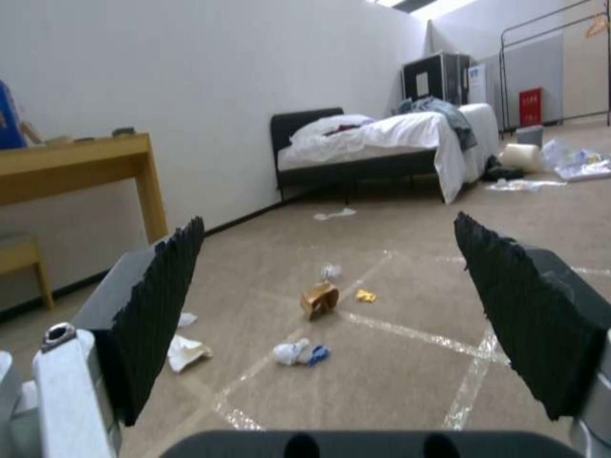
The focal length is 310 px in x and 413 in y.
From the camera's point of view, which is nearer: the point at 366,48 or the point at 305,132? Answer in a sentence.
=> In the comparison between the point at 366,48 and the point at 305,132, the closer to the camera is the point at 305,132.
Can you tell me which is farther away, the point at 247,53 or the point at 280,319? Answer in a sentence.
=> Between the point at 247,53 and the point at 280,319, the greater distance from the camera belongs to the point at 247,53.
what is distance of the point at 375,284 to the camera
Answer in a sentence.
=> The camera is separated from the point at 375,284 by 1.46 m.
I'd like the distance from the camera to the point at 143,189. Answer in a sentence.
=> The camera's distance to the point at 143,189 comes out to 2.47 m.
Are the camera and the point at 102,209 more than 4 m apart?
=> no
